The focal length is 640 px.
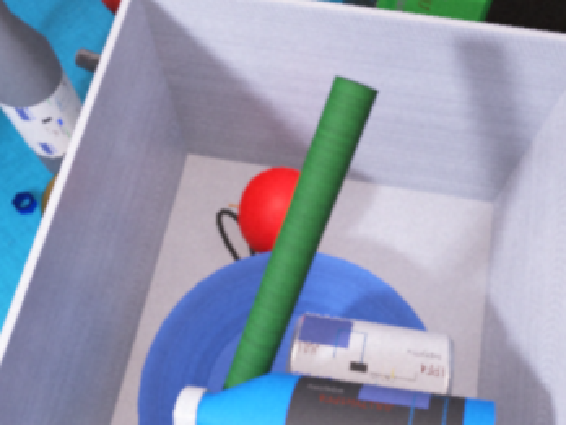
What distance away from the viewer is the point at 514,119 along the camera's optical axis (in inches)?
18.98

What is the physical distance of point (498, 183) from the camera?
22.24 inches

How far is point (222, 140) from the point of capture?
1.944 ft

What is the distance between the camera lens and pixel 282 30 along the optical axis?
445 millimetres

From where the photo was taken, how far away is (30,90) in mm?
503

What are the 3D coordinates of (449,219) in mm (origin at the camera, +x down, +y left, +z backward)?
(6, -152, -592)

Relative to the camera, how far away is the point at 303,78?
1.601ft

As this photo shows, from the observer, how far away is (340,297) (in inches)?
20.74

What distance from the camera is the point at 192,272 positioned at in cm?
57.4
